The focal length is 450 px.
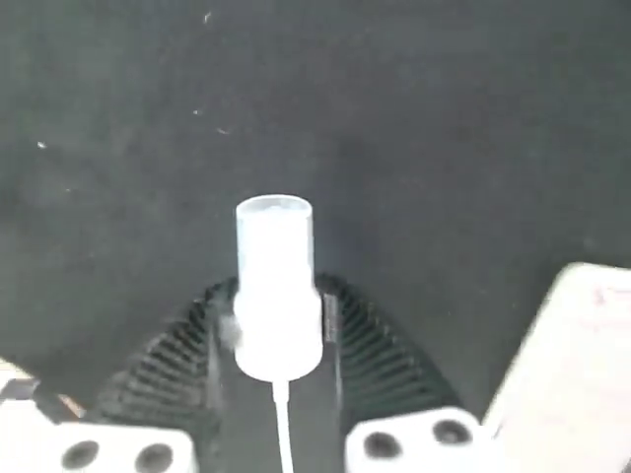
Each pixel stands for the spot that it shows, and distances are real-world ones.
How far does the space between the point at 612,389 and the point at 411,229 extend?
0.369 ft

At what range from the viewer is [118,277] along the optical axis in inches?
6.14

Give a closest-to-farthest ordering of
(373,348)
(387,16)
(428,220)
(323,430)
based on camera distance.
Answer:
(373,348) → (387,16) → (428,220) → (323,430)

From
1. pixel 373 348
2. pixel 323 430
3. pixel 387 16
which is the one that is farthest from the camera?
pixel 323 430

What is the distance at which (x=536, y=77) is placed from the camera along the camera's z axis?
0.432 feet

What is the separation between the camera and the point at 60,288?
0.516ft

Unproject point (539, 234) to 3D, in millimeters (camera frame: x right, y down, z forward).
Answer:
(78, 1, 152)

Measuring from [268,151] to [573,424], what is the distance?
0.17 meters

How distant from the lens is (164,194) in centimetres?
14.4

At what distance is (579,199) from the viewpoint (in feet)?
0.48

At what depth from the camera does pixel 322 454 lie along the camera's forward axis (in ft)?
0.63

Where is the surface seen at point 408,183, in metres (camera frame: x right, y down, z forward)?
(0.032, -0.016, 0.144)

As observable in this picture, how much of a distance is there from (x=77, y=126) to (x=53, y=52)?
0.069 ft

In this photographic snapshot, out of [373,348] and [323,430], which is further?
[323,430]

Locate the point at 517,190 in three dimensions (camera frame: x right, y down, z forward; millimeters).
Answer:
(68, -13, 146)

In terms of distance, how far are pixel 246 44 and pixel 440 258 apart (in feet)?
0.31

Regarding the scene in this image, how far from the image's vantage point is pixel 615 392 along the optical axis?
180 mm

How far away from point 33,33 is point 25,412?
138 mm

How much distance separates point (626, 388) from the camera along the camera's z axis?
179 mm

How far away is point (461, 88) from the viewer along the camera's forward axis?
0.13m

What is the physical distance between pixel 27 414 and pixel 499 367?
185mm

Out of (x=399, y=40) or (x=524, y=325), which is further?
(x=524, y=325)

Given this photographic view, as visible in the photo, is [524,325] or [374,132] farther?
[524,325]
